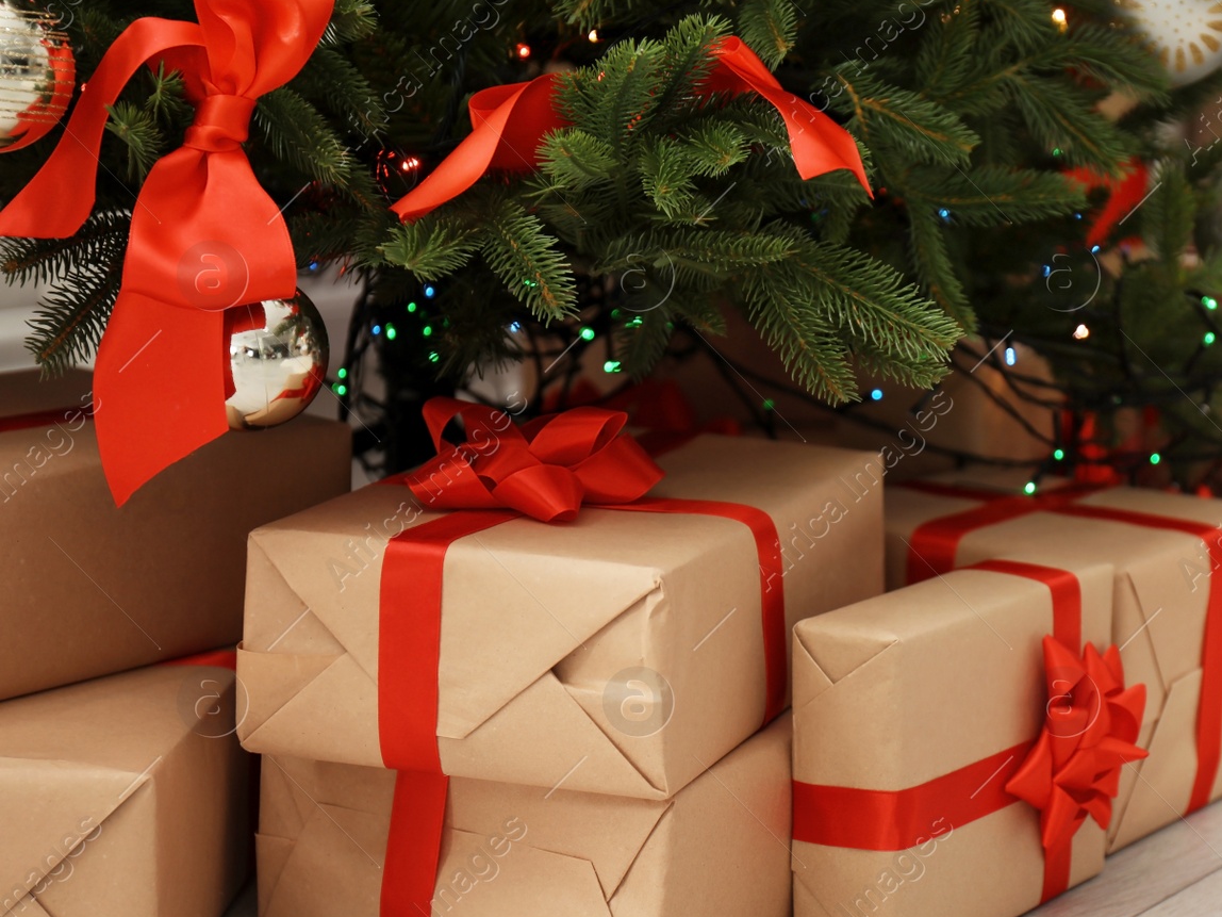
How far away from the viewer does the mirrored ball ornament at (275, 361) sit (centimetres)?
Answer: 103.5 cm
I'd like the distance from the camera to the spot at (928, 890). Measure in centimetres.
Answer: 105.6 cm
What distance separates the spot at (950, 707) from the camera (centimetres)?
Answer: 105.3 cm
Compute the norm of the vector from the mirrored ball ornament at (275, 361) to the spot at (950, 707). Measure in centimetres.
Answer: 31.2 cm
The spot at (979, 820) is how far from the camera (centimetres)?
Answer: 108.0 cm
how far is it the spot at (928, 890) to the spot at (979, 820)
Measure in centimetres.
Answer: 4.2 cm
